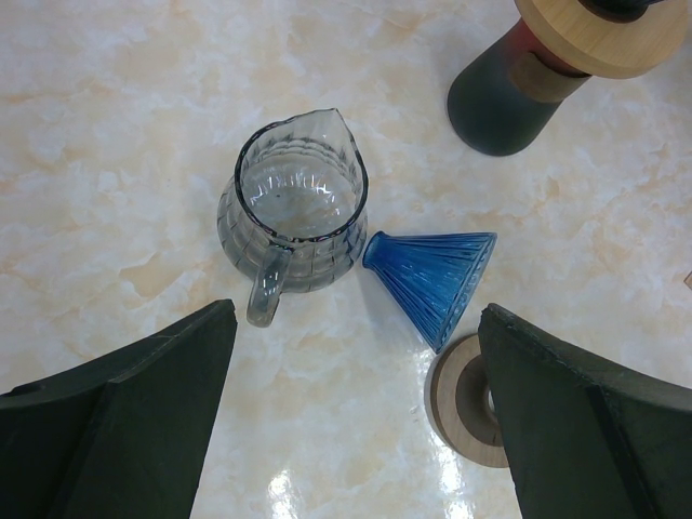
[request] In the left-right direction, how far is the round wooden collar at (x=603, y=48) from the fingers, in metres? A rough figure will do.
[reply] Right 0.14 metres
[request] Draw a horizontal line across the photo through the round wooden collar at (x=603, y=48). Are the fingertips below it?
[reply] Yes
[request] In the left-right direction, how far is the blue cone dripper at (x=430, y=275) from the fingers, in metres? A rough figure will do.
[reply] Right 0.05 metres
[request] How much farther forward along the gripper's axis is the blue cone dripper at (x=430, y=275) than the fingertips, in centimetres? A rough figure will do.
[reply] Around 9 centimetres
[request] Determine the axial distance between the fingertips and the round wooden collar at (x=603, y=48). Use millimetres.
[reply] Around 172 millimetres
